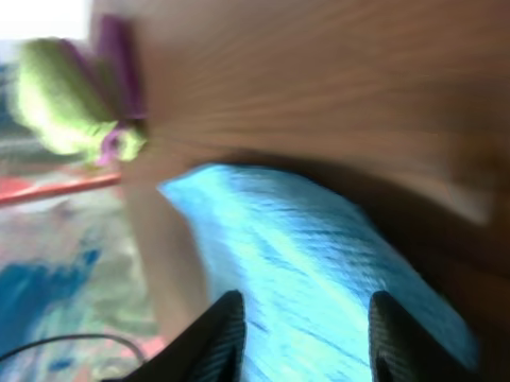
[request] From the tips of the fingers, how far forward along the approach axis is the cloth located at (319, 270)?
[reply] Approx. 4.5 centimetres.
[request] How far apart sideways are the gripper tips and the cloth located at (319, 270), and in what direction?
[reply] Right by 0.6 centimetres.
